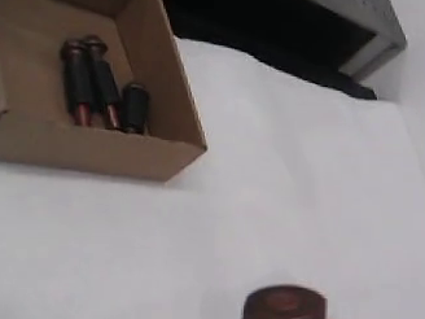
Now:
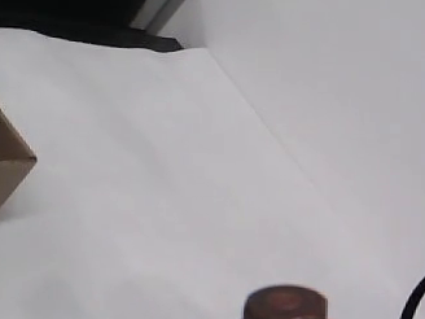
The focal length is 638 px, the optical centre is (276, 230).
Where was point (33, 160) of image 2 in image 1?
[204, 148]
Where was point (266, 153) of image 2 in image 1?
[417, 209]
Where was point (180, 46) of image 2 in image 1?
[374, 96]
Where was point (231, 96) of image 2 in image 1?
[404, 150]
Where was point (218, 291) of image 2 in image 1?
hidden
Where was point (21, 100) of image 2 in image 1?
[219, 104]
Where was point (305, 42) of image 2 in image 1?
out of view
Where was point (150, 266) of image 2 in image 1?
[269, 262]
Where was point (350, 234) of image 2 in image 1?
out of view
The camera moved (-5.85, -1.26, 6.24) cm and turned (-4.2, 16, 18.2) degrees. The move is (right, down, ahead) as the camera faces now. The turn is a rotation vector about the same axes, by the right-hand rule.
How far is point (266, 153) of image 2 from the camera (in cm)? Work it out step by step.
In image 1: (417, 209)
Lens distortion: small
Corrected for the turn = (417, 209) rotated by (4.2, -16, -18.2) degrees = (219, 149)
Shift in x = 219 - 266 = -47 px
Pixels from centre = 219 - 276 = -57 px
Depth = (focal length × move right - pixels from centre × move ahead) / shift = (638 × (-5.85) - (-57) × 6.24) / (-47) = (-3732.3 - (-355.68)) / (-47) = -3376.62 / (-47) = 71.8 cm
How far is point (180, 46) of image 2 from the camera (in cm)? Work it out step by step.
In image 1: (374, 96)
Lens distortion: small
Corrected for the turn = (374, 96) rotated by (4.2, -16, -18.2) degrees = (142, 50)
Shift in x = 142 - 180 = -38 px
Pixels from centre = 142 - 276 = -134 px
Depth = (focal length × move right - pixels from centre × move ahead) / shift = (638 × (-5.85) - (-134) × 6.24) / (-38) = (-3732.3 - (-836.16)) / (-38) = -2896.14 / (-38) = 76.2 cm
